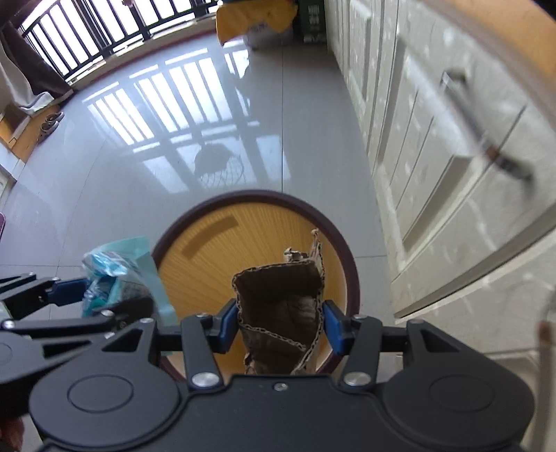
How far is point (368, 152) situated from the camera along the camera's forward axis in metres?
0.518

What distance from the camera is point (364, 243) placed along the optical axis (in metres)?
0.528

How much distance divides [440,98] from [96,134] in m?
1.344

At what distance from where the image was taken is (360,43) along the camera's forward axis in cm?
39.9

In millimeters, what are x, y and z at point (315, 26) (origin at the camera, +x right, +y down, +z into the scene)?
(137, -942, 832)

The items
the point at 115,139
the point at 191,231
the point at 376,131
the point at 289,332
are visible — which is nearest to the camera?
the point at 289,332

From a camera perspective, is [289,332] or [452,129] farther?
[452,129]

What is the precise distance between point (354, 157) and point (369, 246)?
24.9cm

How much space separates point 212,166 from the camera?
68.5 centimetres

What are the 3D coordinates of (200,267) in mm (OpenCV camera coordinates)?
(-124, 38, 368)

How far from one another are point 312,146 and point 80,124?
1393 mm

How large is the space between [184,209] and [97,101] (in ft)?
4.257

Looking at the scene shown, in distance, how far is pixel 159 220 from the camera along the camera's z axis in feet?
2.083

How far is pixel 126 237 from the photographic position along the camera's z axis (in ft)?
2.074

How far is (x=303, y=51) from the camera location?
2.965 feet

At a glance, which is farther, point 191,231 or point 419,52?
point 191,231

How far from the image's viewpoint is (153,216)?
25.46 inches
